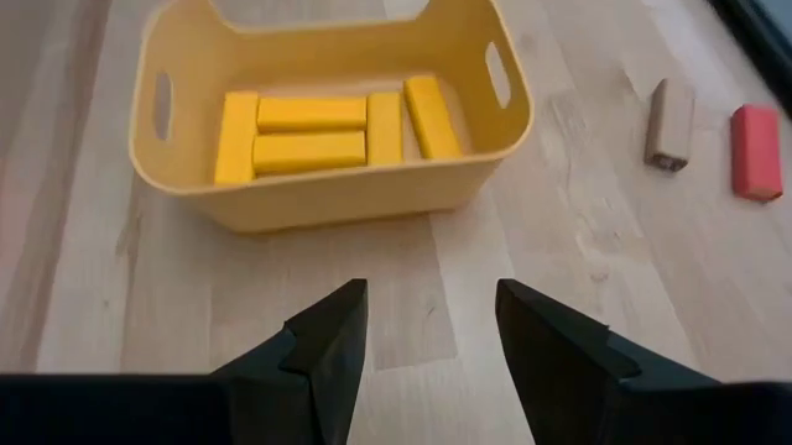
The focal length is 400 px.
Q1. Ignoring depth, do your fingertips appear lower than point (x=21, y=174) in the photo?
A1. Yes.

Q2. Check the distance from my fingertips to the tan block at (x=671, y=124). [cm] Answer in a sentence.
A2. The gap from the gripper tips to the tan block at (x=671, y=124) is around 27.3 cm.

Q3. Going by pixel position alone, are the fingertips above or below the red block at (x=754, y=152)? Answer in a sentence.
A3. The fingertips appear below the red block at (x=754, y=152) in the picture.

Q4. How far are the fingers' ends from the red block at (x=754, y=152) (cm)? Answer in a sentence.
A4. The separation between the fingertips and the red block at (x=754, y=152) measures 30.1 cm.

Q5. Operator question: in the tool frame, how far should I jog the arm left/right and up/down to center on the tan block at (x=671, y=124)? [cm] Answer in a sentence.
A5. Move the gripper 18.7 cm to the right and 2.3 cm up.

